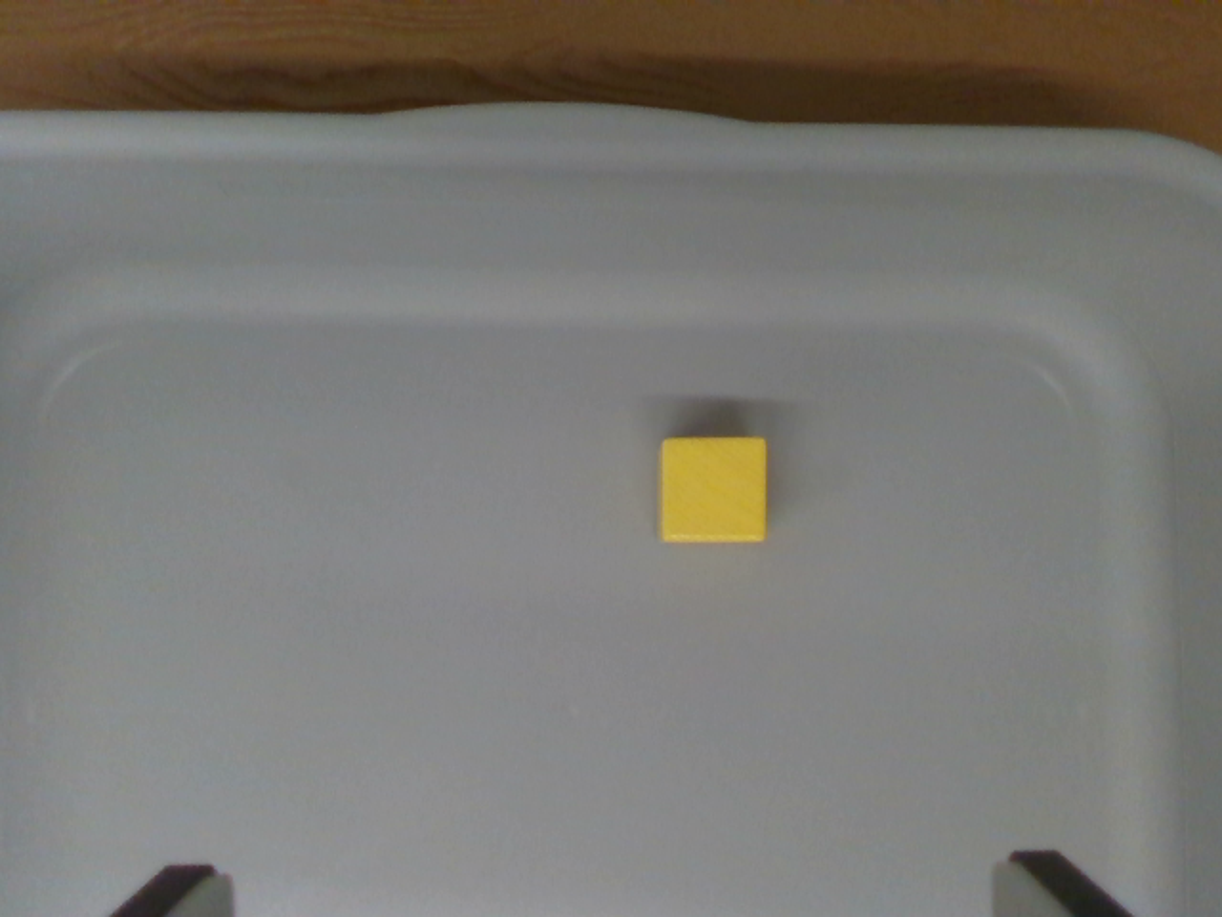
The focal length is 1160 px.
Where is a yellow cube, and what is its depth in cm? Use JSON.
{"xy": [715, 476], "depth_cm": 48.8}
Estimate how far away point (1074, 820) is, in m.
0.528
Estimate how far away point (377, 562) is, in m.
0.525
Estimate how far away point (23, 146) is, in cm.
41.9
